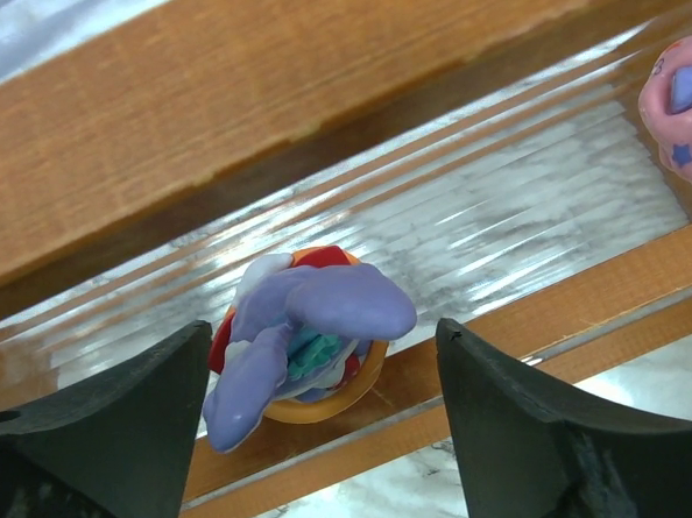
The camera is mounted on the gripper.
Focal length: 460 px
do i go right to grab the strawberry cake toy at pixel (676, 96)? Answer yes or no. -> Yes.
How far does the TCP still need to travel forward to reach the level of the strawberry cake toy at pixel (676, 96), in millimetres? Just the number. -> 60
